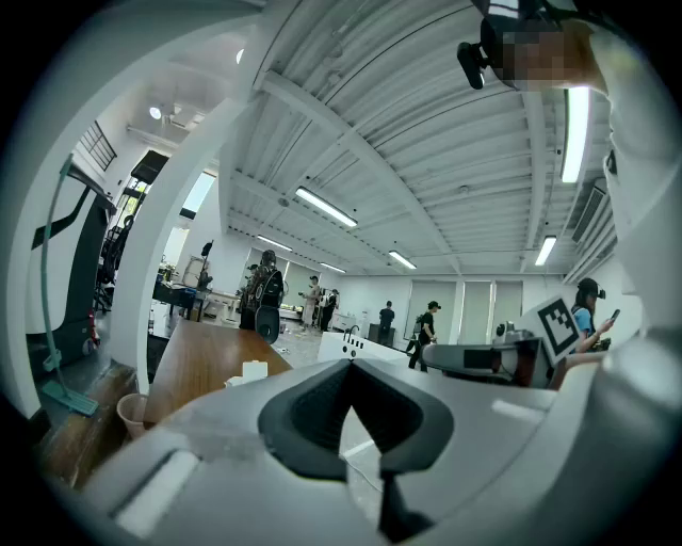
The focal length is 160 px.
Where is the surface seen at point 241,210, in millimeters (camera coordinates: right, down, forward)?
(-2792, -1791, 3752)

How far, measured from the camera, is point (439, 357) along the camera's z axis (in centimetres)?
15.5

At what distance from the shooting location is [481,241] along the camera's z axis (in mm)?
2707

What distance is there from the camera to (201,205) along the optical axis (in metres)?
4.428

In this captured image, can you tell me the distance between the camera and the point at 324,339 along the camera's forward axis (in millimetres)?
2857

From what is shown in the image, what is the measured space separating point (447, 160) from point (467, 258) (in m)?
2.956

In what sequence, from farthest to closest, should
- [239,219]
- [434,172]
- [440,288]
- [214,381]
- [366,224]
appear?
[440,288] > [239,219] > [366,224] > [434,172] > [214,381]

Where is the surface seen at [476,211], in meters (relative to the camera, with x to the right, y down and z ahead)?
(2.097, -1.035, 2.038)

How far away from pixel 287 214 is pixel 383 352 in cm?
357.2

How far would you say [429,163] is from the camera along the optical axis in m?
1.599

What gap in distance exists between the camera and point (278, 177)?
2.404 metres

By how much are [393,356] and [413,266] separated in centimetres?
267.5

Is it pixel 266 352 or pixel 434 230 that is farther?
pixel 434 230

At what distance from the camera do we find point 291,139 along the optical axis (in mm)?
1647

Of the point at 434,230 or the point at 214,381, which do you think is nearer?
the point at 214,381

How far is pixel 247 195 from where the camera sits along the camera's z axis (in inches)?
121.58

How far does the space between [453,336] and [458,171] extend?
4122mm

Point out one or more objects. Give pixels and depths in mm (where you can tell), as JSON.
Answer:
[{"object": "table", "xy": [197, 364]}, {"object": "small pack", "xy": [253, 372], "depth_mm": 469}]
